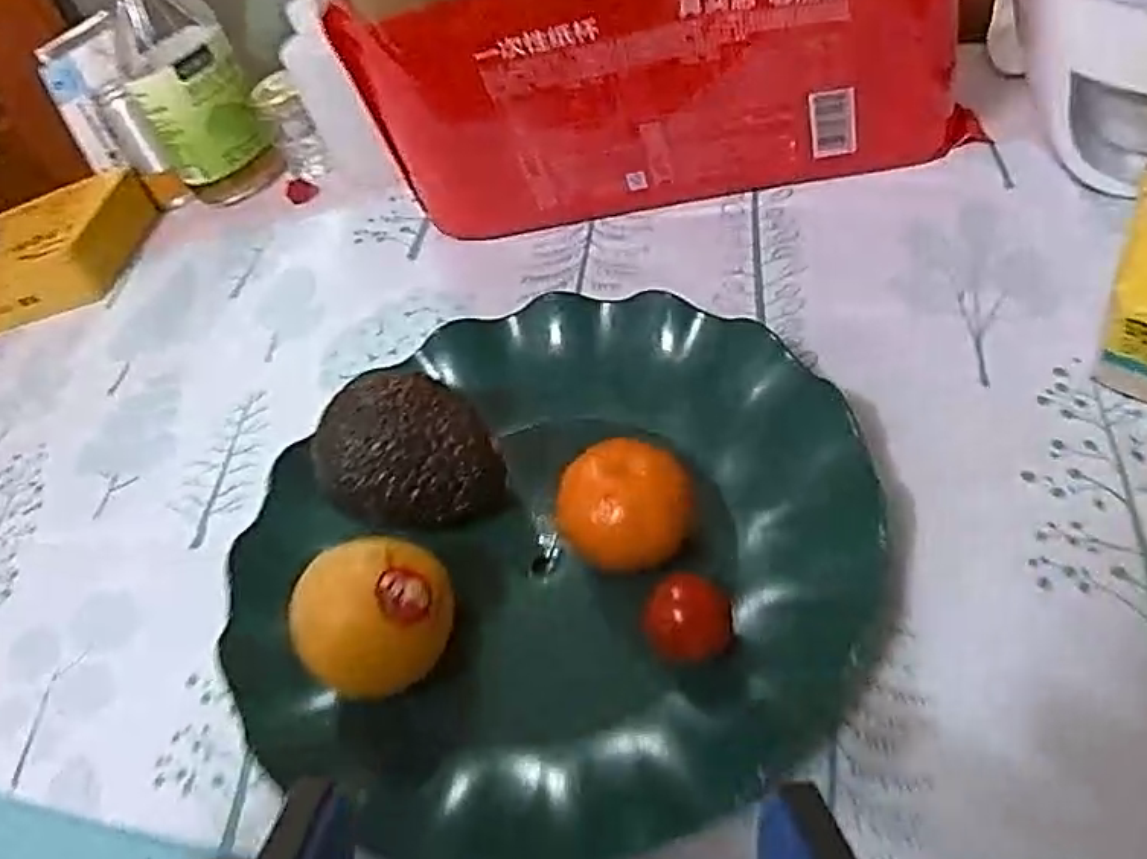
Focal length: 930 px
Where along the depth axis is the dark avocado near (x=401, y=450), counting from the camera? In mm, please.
about 320 mm
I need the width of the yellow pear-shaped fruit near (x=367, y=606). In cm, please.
about 5.5 cm
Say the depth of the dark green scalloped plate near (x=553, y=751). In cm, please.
about 29.3 cm
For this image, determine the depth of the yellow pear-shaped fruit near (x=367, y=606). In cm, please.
about 28.9 cm
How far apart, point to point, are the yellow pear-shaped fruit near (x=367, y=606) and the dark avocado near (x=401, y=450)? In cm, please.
about 6.2 cm
